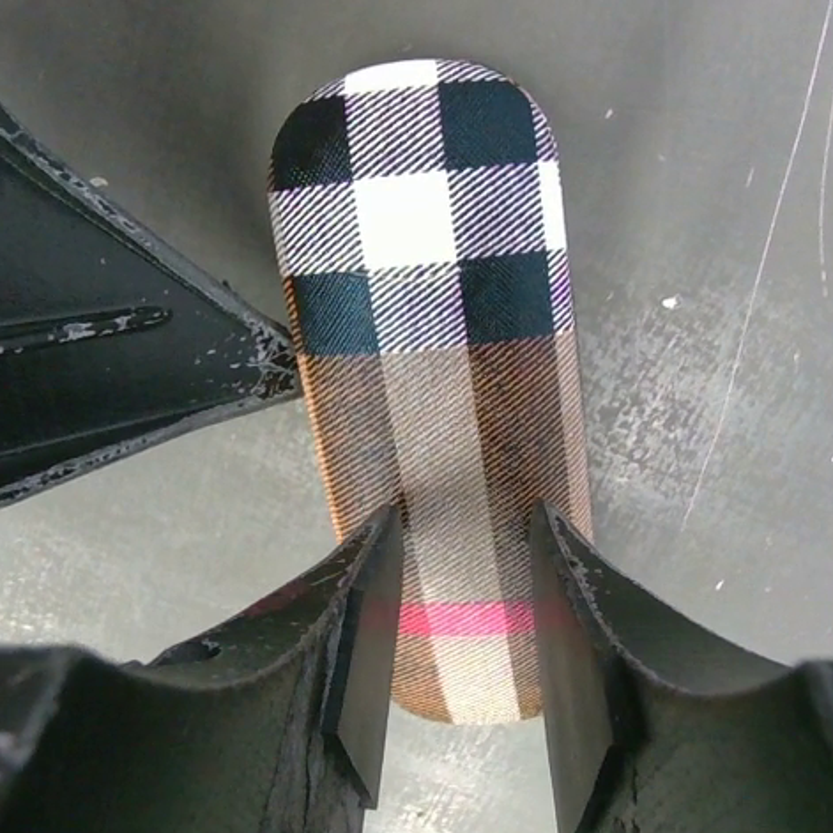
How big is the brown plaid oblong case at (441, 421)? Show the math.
Actual size ~ 15.4 cm
Edge pixels: (399, 61), (477, 722)
Size in the image = sqrt((477 - 399)**2 + (722 - 61)**2) = 666 px
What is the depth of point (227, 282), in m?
0.174
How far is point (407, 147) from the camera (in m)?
0.132
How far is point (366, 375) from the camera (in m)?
0.144
